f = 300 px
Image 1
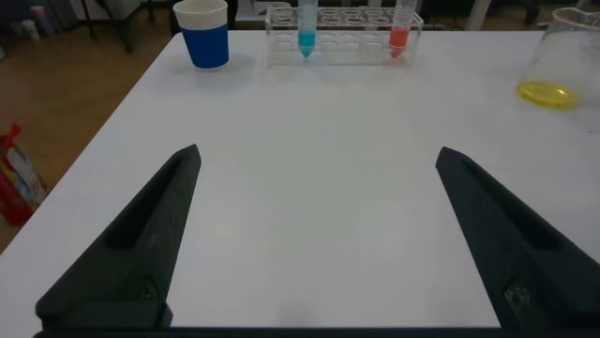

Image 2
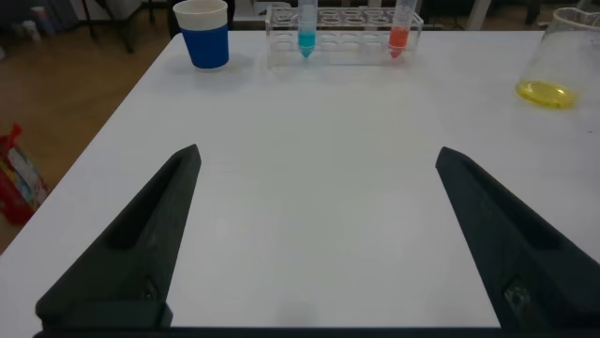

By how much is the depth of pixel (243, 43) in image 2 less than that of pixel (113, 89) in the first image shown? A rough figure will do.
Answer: 130 cm.
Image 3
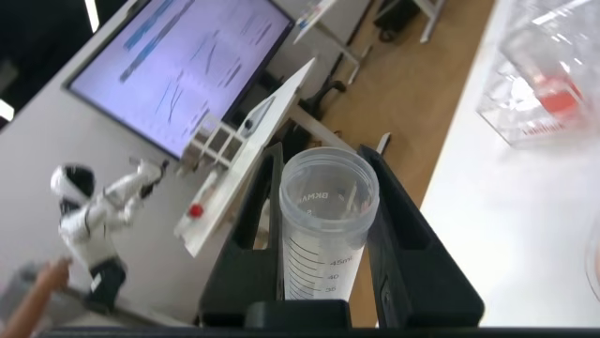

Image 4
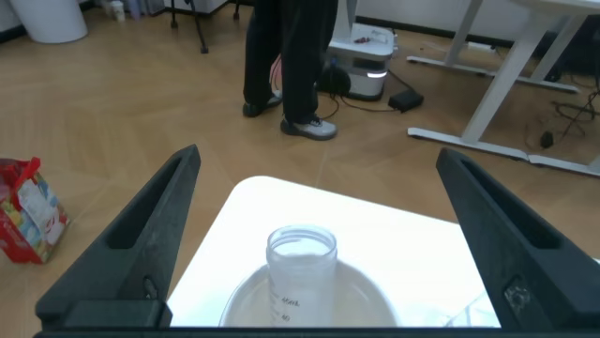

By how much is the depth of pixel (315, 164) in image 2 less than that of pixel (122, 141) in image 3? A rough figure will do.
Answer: 235 cm.
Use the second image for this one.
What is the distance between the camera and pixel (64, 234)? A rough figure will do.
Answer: 27 cm.
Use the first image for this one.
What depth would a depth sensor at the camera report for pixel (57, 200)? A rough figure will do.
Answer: 29 cm.
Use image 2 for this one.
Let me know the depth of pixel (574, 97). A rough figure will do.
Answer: 39 cm.
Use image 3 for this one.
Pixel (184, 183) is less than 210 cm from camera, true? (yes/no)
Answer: No.
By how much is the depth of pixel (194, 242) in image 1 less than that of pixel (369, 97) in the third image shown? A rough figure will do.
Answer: 230 cm.
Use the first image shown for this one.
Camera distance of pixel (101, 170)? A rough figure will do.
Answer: 32 cm.
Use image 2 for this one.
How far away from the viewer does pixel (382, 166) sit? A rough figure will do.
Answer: 33 cm.
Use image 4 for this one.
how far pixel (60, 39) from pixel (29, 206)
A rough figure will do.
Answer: 175 cm.
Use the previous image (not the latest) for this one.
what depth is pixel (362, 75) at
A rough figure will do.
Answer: 300 cm.
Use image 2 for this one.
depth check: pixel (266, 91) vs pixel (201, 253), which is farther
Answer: Pixel (266, 91).
